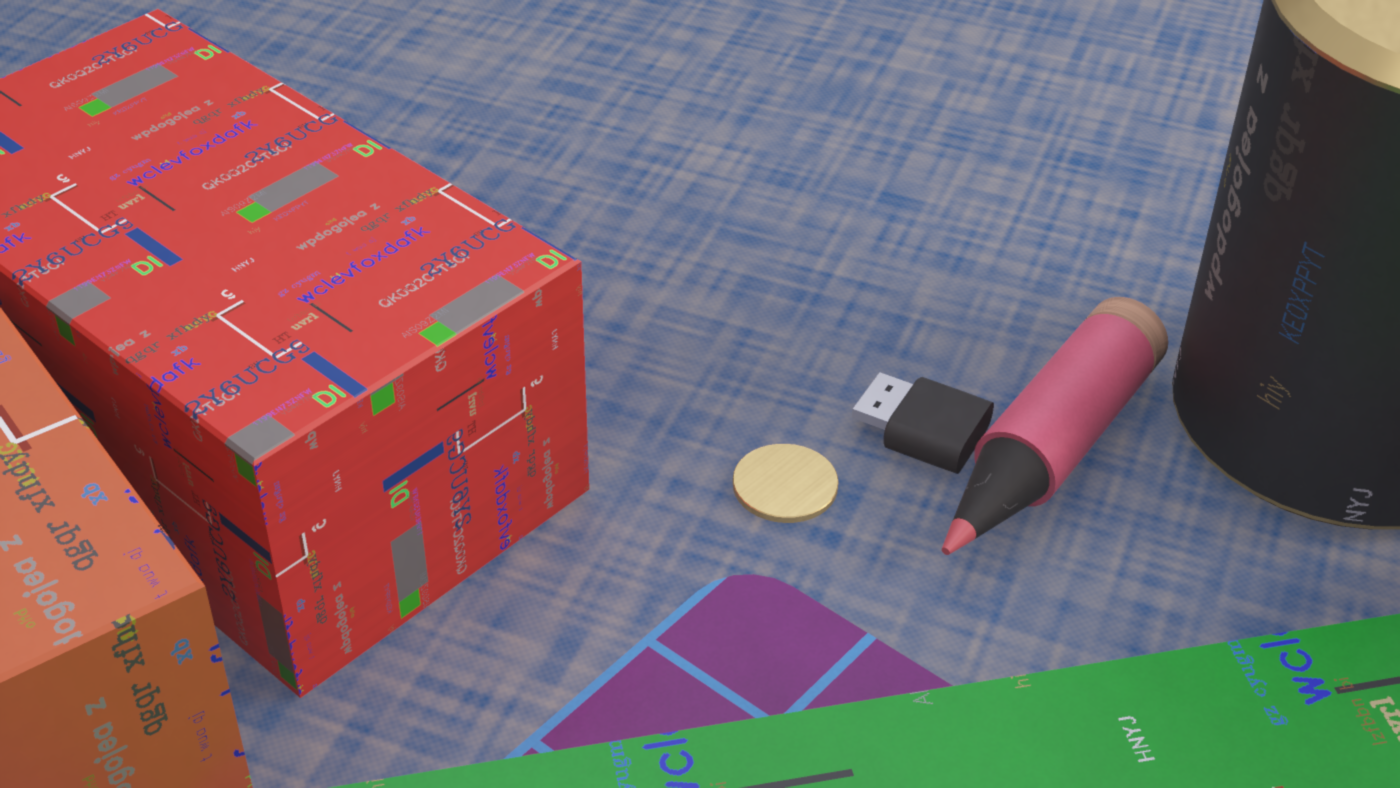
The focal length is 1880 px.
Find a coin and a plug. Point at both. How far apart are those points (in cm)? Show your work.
Coin: pixel (785, 483), depth ≈ 40.0 cm
Plug: pixel (925, 419), depth ≈ 40.6 cm
Offset in the image plane ≈ 3.3 cm
Depth offset = 40.6 - 40.0 = 0.6 cm
Total distance = √(offset in the image plane² + depth offset²) = √(3.3² + 0.6²) = 3.4 cm
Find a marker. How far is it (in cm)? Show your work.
Position in the image: (1059, 416)
Opposite edges: (1013, 402), (1080, 459)
Span in the image = √((1080 - 1013)² + (459 - 402)²) = 88 px
Physical span ≈ 1.8 cm
Distance from the camera = focal length · physical span / span in the image = 1880 · 1.8 / 88 = 38.5 cm
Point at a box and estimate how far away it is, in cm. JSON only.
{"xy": [286, 337], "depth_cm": 34.0}
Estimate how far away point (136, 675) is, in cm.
28.4
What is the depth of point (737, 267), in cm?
45.9
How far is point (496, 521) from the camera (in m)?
0.379
